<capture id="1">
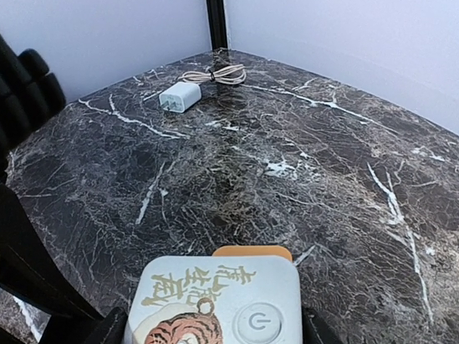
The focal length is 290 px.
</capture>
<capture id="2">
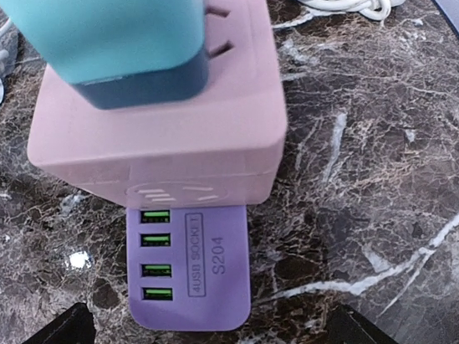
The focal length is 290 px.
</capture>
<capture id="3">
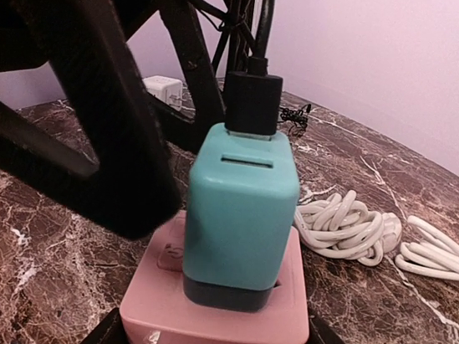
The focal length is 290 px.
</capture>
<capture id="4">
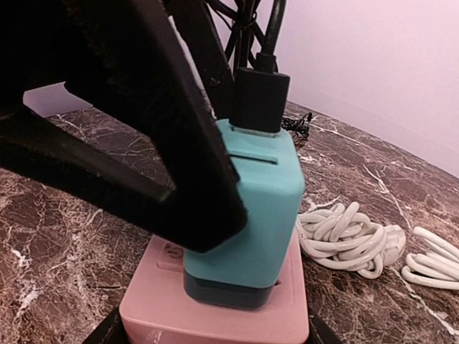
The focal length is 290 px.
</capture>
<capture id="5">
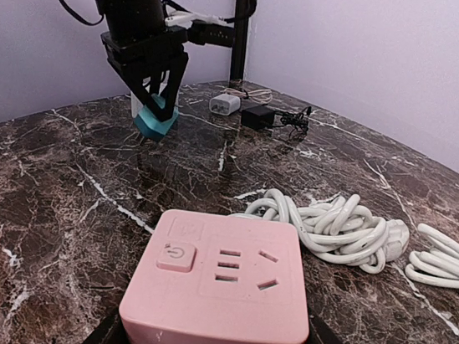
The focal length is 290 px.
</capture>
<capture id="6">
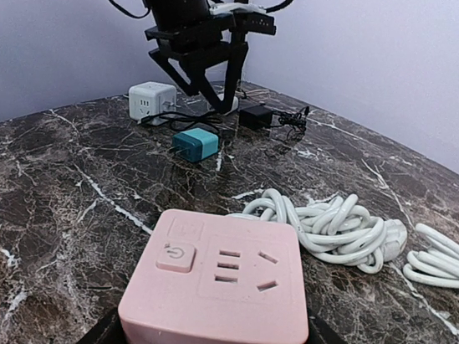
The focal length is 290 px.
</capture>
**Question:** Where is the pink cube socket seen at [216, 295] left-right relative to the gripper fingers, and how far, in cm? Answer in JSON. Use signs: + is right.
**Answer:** {"right_cm": 0.1}

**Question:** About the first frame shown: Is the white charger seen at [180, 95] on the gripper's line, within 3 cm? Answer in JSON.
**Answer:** {"estimate": false}

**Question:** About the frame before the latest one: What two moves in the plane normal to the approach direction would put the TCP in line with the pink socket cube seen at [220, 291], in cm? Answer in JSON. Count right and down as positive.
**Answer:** {"right_cm": 0.2, "down_cm": -1.7}

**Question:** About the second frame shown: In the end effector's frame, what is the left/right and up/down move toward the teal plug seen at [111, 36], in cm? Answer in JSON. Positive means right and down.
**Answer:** {"right_cm": -1.6, "down_cm": -9.0}

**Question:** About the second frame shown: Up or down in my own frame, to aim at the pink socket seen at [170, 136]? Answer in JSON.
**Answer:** {"estimate": "up"}

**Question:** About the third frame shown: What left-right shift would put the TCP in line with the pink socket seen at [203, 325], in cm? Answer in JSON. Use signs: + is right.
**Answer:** {"right_cm": -0.3}

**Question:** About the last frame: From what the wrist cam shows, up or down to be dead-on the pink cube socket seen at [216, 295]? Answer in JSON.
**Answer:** {"estimate": "up"}

